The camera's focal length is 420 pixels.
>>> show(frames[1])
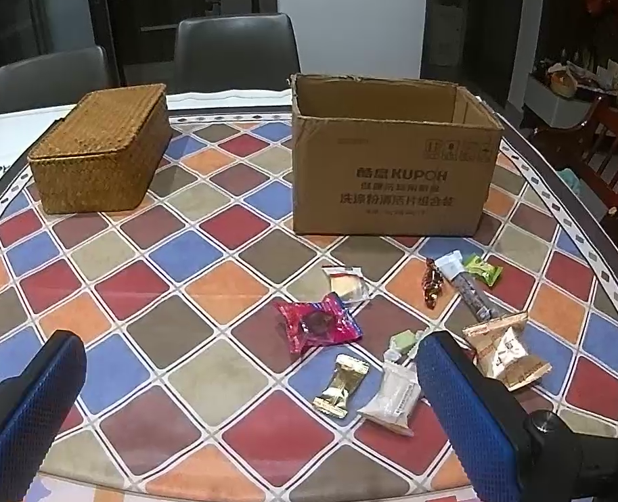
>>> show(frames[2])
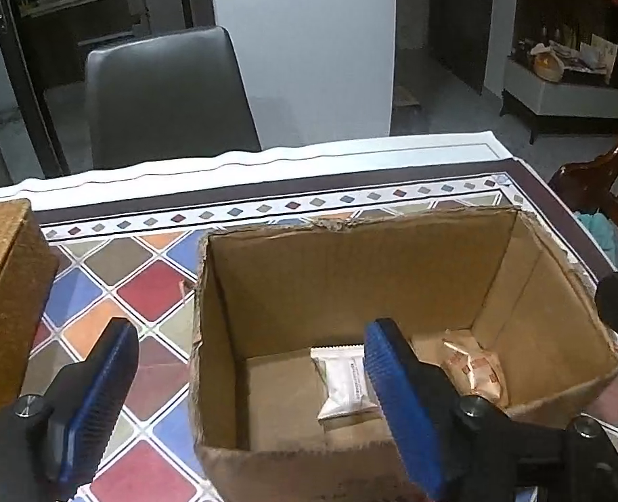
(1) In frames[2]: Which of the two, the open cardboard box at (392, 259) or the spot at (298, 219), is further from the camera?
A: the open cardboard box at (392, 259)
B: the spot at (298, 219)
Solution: B
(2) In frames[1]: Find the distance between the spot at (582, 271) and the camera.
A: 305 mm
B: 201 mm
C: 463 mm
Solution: C
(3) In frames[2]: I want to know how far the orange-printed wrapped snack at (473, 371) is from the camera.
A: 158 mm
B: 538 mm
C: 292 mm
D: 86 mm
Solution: C
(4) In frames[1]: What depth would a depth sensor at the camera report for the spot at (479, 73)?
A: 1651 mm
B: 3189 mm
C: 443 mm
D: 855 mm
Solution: B
